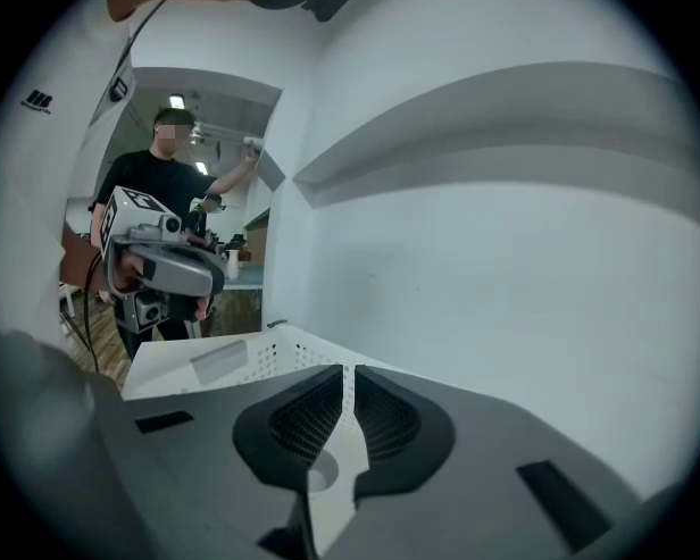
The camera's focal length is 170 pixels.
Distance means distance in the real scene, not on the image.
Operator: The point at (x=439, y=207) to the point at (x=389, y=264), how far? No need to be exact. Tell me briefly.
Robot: 23 cm or so.
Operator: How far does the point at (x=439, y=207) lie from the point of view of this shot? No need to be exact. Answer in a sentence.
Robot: The camera is 39 cm from the point at (x=439, y=207).
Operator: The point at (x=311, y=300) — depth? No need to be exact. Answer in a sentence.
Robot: I'd say 99 cm.
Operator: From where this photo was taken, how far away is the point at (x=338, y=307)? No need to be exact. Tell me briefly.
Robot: Roughly 77 cm.
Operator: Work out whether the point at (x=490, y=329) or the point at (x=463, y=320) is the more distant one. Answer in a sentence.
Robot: The more distant is the point at (x=463, y=320).
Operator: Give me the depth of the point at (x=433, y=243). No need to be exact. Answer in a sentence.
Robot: It's about 41 cm away.
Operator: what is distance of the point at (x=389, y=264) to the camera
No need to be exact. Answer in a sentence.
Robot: It's about 54 cm away.
